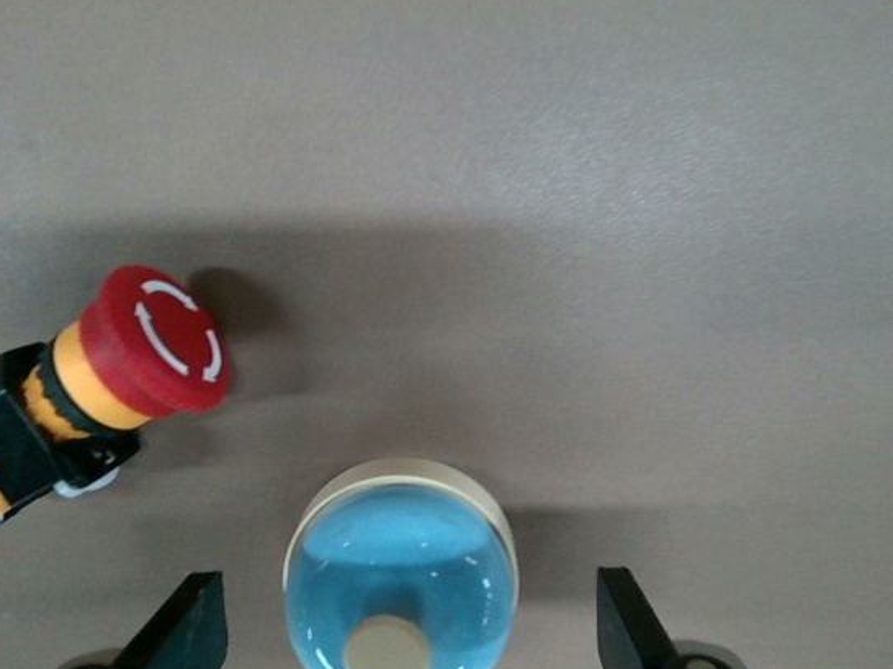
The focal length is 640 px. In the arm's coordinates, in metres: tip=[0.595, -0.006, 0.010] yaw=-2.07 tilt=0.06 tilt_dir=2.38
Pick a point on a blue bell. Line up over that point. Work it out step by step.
Blue bell: at (398, 589)
Going straight down, the gripper lands at: (410, 581)
Offset right in the image ≈ -0.001 m
Offset up in the image ≈ 0.008 m
Image right, in the arm's axes = (cos(yaw), sin(yaw)) = (cos(-2.07), sin(-2.07)) = (-0.479, -0.878)
Image up, in the arm's axes = (-sin(yaw), cos(yaw)) = (0.878, -0.479)
Move = offset right × image right + offset up × image up = -0.001 × (-0.479, -0.878) + 0.008 × (0.878, -0.479) = (0.008, -0.003) m
New position = tip + move = (0.595, -0.006) + (0.008, -0.003) = (0.603, -0.009) m
Length of the move = √(0.008² + (-0.003)²) = 0.009 m
Lined up before the move (within 0.02 m)? 0.009 < 0.02, so yes
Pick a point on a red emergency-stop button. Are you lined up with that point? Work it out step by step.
Red emergency-stop button: at (89, 383)
Going straight down, the gripper lands at: (410, 581)
Offset right in the image ≈ -0.067 m
Offset up in the image ≈ 0.057 m
Image right, in the arm's axes = (cos(yaw), sin(yaw)) = (cos(-2.07), sin(-2.07)) = (-0.479, -0.878)
Image up, in the arm's axes = (-sin(yaw), cos(yaw)) = (0.878, -0.479)
Move = offset right × image right + offset up × image up = -0.067 × (-0.479, -0.878) + 0.057 × (0.878, -0.479) = (0.082, 0.032) m
New position = tip + move = (0.595, -0.006) + (0.082, 0.032) = (0.677, 0.026) m
Length of the move = √(0.082² + 0.032²) = 0.088 m
Lined up (within 0.02 m)? 0.088 ≥ 0.02, so no
